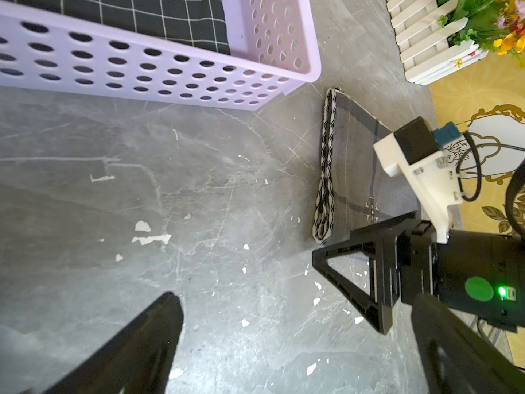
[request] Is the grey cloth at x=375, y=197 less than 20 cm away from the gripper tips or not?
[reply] Nope.
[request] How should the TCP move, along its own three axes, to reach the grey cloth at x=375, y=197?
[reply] 11.9 cm to the right, 10.6 cm down and 23.6 cm forward.
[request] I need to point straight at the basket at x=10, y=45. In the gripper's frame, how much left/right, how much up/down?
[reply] 12.8 cm to the left and 8.5 cm up.
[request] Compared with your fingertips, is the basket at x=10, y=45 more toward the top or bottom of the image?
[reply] Top.
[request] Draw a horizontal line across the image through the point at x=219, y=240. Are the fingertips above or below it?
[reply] Below.
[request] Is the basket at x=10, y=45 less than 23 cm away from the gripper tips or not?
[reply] Yep.
